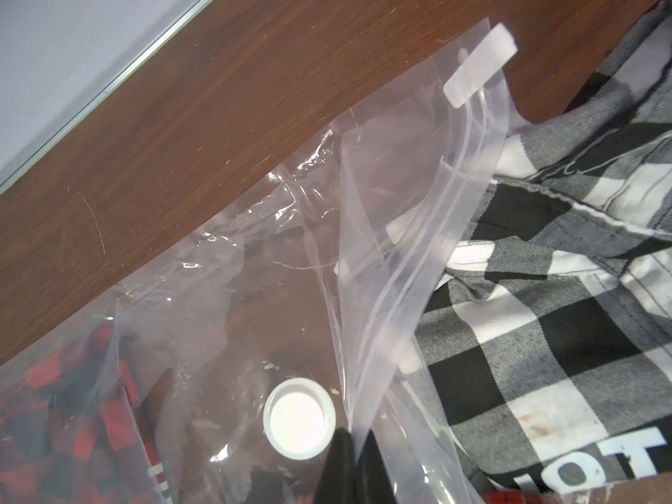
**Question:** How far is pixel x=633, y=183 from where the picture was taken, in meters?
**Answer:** 0.145m

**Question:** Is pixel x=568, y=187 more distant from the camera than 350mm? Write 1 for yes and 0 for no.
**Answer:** 0

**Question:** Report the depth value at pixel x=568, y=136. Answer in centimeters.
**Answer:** 15.1cm

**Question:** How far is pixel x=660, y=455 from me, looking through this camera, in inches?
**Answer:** 5.7in

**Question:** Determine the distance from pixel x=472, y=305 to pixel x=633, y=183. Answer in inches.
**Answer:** 4.2in

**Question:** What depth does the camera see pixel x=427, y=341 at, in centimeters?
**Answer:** 19.0cm

